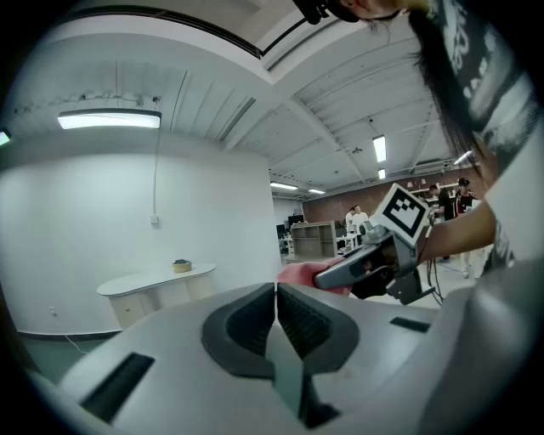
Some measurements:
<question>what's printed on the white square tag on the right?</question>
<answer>It has a blocky black-and-white pattern, like a fiducial tag.</answer>
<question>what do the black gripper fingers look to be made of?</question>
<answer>Plastic or rubber</answer>
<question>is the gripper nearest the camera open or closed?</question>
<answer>Closed, or very nearly</answer>
<question>If I drew a straight line from the spot located at (x=300, y=274) to pixel (x=299, y=211), how long would it be (centimetres)? Roughly is fine. Write numbers in words.</question>
<answer>Five hundred forty-four centimetres.</answer>
